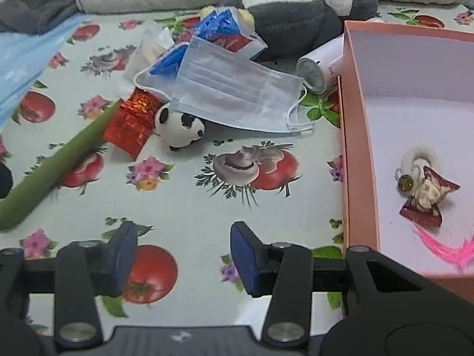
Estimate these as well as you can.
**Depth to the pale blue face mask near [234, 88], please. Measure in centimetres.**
45.9

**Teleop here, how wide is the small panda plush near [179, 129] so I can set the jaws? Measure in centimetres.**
6.0

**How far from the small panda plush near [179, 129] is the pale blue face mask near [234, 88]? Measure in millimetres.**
93

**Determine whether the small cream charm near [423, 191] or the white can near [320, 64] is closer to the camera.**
small cream charm

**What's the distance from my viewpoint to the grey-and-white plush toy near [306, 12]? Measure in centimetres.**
48.9

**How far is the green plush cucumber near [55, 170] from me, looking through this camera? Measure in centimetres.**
45.8

